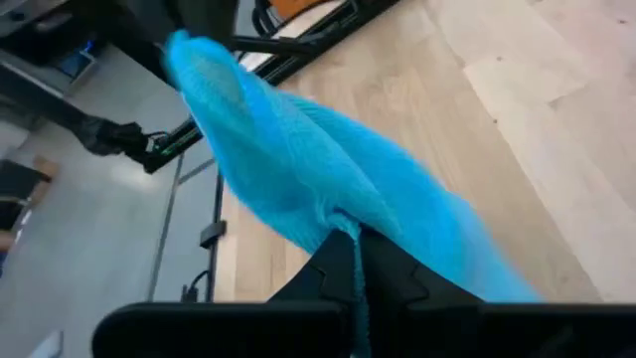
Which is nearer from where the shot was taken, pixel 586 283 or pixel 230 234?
pixel 586 283

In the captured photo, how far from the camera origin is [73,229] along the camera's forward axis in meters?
3.58

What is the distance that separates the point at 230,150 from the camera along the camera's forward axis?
112 millimetres

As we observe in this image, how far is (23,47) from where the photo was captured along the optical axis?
15.5 cm

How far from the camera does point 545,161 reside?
0.935ft

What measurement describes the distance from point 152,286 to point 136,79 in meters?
3.11

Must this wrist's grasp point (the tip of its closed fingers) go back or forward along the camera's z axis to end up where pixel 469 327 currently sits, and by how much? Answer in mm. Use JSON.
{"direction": "back", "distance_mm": 71}

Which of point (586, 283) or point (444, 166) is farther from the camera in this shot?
point (444, 166)

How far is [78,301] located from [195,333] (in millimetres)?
3490

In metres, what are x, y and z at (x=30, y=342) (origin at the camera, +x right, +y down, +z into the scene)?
(-2.561, 1.434, 2.845)

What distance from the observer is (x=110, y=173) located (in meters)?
3.73

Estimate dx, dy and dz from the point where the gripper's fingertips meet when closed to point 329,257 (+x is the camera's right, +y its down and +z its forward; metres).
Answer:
(-0.008, 0.000, -0.031)

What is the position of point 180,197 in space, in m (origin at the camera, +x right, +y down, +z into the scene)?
(-1.095, 0.132, 2.541)

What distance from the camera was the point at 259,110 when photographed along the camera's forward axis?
113 mm

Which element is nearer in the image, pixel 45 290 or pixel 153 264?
pixel 153 264

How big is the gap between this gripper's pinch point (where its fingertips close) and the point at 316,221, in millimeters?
12

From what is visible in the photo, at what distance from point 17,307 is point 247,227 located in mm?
4436

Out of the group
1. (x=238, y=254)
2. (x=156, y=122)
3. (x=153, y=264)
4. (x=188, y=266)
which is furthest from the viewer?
(x=156, y=122)

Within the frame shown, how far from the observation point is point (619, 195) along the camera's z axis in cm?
24.5

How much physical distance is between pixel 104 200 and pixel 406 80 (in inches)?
152.44

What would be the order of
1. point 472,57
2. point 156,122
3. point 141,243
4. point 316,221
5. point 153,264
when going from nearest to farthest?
point 316,221 < point 472,57 < point 153,264 < point 141,243 < point 156,122

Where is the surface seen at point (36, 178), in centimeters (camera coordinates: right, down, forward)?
(-409.5, -3.1, 462.8)

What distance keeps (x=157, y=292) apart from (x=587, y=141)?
2405 millimetres

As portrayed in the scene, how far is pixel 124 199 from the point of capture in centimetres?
312.5

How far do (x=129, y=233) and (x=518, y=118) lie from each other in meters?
3.06

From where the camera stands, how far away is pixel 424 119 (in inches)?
15.04

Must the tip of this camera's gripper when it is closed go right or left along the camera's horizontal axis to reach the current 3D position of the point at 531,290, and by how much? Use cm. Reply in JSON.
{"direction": "right", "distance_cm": 15.5}
